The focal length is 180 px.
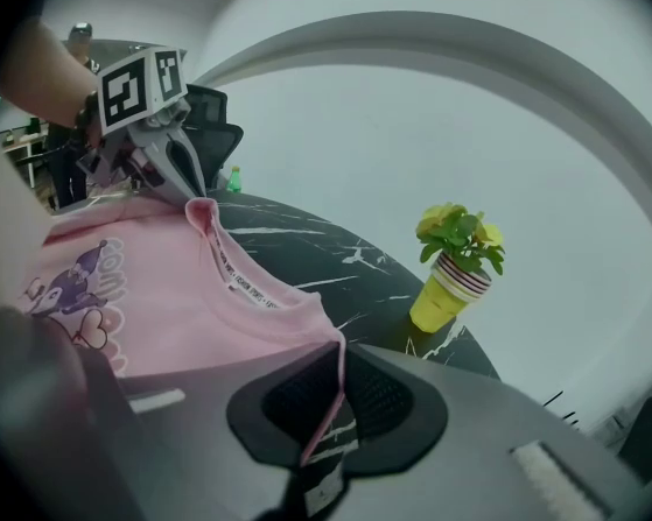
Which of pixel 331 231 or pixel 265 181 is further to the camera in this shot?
pixel 265 181

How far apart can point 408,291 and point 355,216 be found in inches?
18.90

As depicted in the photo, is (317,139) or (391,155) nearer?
(391,155)

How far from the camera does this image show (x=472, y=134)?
0.364 meters

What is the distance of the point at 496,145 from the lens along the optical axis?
32.9cm

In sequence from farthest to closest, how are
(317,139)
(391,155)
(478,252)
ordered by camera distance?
(317,139)
(391,155)
(478,252)

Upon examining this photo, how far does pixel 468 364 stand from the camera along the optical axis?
17.3cm

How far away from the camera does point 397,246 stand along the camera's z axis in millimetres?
620

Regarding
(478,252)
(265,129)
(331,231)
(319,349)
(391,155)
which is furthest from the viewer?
(265,129)

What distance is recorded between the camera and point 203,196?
21.2 centimetres

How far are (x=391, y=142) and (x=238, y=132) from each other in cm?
69.2

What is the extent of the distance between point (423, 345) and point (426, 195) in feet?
1.667

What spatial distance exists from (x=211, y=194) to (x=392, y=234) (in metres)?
0.579

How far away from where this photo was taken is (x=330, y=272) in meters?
0.265

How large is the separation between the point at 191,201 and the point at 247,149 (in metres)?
1.210

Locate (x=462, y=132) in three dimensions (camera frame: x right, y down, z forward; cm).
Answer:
(42.2, -41.3, 38.3)

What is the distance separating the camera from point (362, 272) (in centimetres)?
29.3

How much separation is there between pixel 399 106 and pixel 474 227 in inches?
24.48

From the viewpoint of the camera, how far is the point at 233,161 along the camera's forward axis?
123.9cm

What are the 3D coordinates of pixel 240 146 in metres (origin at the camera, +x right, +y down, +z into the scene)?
(-0.661, -0.852, 1.142)

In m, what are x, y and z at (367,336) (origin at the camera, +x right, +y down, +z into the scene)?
(0.045, 0.084, 0.182)

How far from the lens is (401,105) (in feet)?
1.543

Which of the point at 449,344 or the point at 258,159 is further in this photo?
the point at 258,159
